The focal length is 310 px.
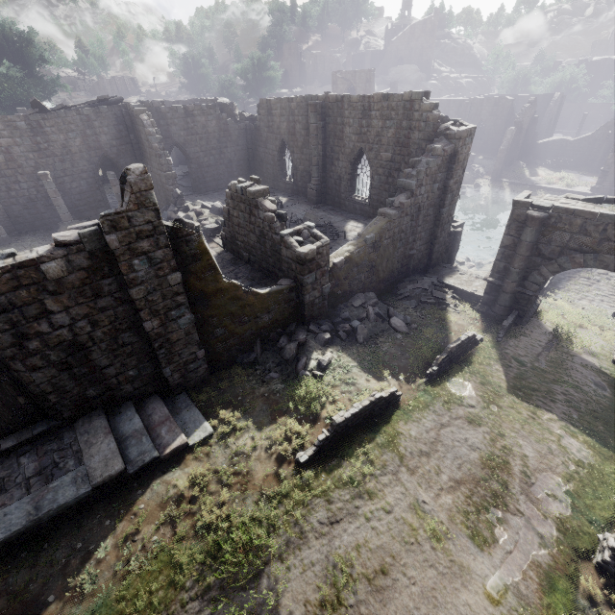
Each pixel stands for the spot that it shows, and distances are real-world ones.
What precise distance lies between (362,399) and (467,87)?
3671 inches

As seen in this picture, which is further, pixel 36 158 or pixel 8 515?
pixel 36 158

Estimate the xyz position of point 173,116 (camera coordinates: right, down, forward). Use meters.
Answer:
(-10.36, -14.74, 23.77)

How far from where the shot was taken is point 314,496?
7590 millimetres

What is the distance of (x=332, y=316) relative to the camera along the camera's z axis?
1401 centimetres

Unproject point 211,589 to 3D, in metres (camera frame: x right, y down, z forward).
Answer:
(-1.89, 5.56, 6.07)

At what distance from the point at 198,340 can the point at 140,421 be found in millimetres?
2770

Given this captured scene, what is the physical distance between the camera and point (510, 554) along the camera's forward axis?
21.7ft

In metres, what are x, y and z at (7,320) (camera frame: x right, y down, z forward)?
(-6.62, 0.29, 6.78)

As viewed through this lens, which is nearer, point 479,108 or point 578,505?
point 578,505

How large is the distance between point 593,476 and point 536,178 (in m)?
41.2

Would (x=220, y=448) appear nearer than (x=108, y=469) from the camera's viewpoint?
No

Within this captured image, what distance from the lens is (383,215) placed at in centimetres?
1454

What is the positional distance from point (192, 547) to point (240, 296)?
679cm

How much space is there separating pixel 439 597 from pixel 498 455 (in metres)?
4.04

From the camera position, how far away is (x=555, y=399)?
412 inches

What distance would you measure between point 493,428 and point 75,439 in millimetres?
11947

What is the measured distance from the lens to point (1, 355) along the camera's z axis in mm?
7008

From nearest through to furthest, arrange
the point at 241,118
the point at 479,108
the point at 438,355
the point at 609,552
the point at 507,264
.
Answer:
the point at 609,552 → the point at 438,355 → the point at 507,264 → the point at 241,118 → the point at 479,108

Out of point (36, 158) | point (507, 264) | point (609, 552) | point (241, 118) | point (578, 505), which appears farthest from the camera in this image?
point (241, 118)

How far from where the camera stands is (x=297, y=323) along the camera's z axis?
1298 centimetres

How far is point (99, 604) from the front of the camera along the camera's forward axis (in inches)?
237

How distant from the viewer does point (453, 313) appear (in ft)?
50.7
